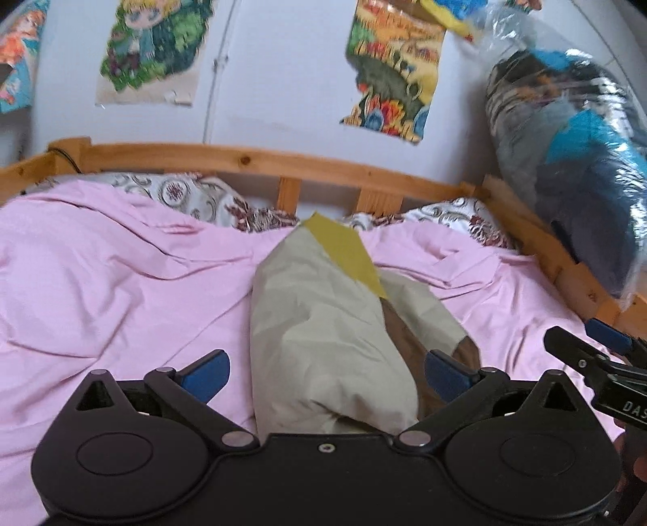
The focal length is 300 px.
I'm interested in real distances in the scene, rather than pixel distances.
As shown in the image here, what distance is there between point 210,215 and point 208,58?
0.37 m

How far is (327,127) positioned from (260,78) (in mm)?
202

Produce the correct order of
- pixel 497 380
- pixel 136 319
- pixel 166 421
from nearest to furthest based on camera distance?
pixel 166 421 → pixel 497 380 → pixel 136 319

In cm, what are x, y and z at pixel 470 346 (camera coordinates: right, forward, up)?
(17.7, 34.1, -8.0)

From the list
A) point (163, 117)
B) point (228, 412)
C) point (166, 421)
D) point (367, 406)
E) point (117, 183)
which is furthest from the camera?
point (163, 117)

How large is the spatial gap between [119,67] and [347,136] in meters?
0.59

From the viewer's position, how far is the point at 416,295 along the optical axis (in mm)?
422

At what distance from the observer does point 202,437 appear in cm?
6.1

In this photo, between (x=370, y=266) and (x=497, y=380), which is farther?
(x=370, y=266)

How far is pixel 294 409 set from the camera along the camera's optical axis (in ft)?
0.73

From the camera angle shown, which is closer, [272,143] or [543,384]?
[543,384]

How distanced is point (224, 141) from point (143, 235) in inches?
13.42

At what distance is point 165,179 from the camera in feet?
1.64

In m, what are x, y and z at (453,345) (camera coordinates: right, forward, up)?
(0.153, 0.343, -0.078)

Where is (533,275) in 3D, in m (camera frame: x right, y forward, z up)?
(0.449, 0.553, 0.013)

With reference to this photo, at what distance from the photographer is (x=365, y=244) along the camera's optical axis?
0.62 m

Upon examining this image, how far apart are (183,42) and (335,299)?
2.132 feet

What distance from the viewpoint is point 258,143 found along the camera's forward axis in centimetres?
63.5

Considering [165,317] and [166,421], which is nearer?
[166,421]

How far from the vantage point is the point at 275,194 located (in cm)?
65.9

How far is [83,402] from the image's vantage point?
0.06 meters

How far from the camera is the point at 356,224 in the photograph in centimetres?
67.5

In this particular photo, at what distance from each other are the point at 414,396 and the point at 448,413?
22.1cm
